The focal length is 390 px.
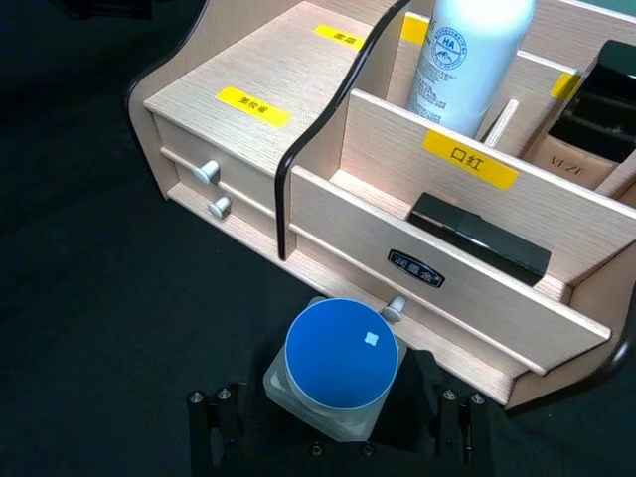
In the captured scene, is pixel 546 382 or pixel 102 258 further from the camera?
pixel 102 258

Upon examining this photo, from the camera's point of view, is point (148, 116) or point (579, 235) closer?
point (579, 235)

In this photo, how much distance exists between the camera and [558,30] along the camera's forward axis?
9.28 inches

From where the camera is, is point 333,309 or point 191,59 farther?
point 191,59

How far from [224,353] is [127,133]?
219mm

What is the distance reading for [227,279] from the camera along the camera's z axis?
10.28 inches

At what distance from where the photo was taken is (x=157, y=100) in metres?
0.237

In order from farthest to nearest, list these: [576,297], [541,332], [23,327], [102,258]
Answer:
1. [102,258]
2. [23,327]
3. [576,297]
4. [541,332]

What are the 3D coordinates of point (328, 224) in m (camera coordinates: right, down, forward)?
(0.007, -0.008, 0.214)

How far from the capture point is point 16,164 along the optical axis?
311mm

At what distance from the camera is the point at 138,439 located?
0.677 ft

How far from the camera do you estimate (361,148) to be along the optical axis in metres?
0.239

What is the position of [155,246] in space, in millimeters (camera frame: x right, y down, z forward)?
(-112, 6, 272)

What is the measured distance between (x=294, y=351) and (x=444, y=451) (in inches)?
3.27

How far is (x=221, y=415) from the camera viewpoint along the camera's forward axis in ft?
0.426

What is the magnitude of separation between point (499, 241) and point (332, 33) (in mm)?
196

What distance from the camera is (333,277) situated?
0.859ft

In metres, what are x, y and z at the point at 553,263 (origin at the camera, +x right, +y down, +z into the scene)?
(0.132, 0.014, 0.215)

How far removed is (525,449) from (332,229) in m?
0.160

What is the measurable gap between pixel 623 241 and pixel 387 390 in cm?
13.2

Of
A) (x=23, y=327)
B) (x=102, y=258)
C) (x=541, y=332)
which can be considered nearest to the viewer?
(x=541, y=332)

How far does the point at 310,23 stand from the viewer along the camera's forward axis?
29.9 centimetres

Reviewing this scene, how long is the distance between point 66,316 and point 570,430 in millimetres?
305
